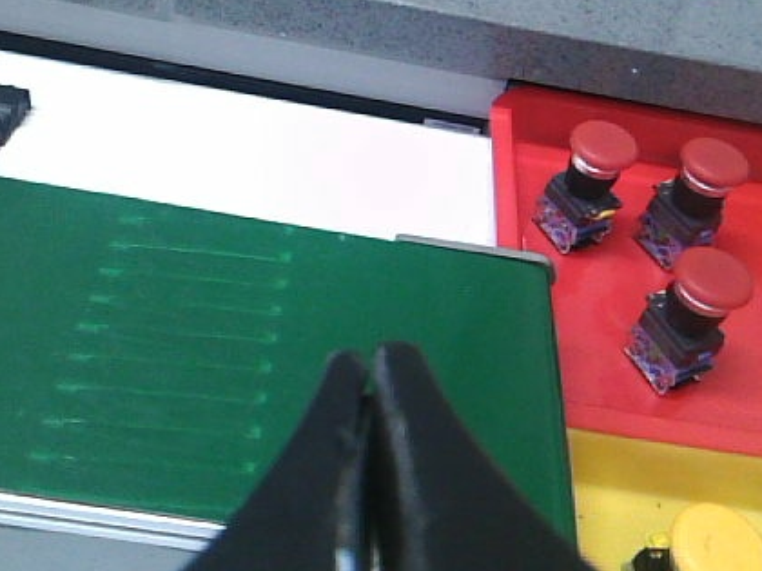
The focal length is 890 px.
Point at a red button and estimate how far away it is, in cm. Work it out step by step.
Pixel: (715, 281)
Edge pixels: (675, 281), (752, 281)
Apparent span = 752 - 675 = 77 px
Real span: about 3.6 cm
Distance from the camera = focal length * real span / apparent span = 890 * 3.6 / 77 = 41.6 cm
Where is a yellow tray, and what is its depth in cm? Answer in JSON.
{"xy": [634, 484], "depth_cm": 42.4}
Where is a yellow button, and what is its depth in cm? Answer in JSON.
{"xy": [722, 562], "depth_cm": 32.7}
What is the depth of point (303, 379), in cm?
36.3
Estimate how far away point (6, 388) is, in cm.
33.9
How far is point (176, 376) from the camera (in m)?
0.355
